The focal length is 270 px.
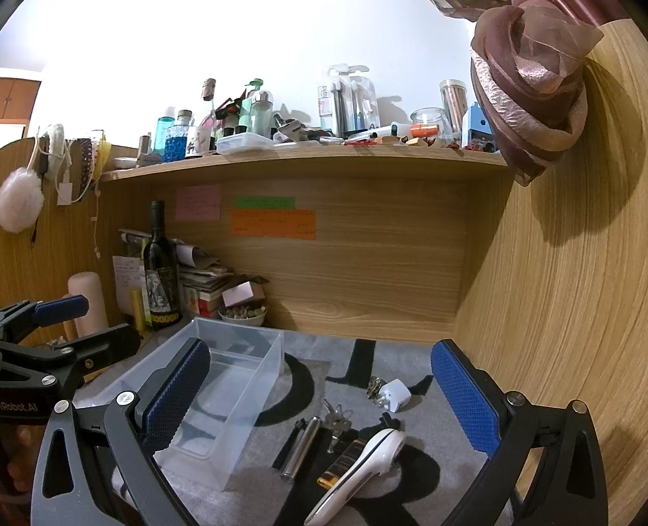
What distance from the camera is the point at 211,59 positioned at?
53.4 centimetres

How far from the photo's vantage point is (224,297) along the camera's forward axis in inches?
21.08

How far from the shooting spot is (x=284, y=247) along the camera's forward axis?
22.58 inches

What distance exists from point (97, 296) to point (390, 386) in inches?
22.05

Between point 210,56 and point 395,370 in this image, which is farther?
point 210,56

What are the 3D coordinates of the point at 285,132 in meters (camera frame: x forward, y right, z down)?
(0.303, -0.047, -0.164)

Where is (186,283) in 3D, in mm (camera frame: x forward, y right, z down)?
(502, -287, 42)

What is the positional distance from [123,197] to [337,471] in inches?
27.00

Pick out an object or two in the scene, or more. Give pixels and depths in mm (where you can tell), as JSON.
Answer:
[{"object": "grey lettered mat", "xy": [412, 362], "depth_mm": 426}, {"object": "tied-back curtain", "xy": [533, 91]}]

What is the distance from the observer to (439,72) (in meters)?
0.44

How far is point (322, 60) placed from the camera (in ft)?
1.60

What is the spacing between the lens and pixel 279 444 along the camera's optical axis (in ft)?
0.83

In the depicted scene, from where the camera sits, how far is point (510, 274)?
283 mm

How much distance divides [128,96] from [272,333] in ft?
3.15

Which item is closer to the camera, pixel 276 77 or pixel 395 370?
pixel 395 370

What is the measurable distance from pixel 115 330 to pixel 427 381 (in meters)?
0.42

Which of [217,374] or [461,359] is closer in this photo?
[461,359]

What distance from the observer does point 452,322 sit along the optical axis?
52.0cm
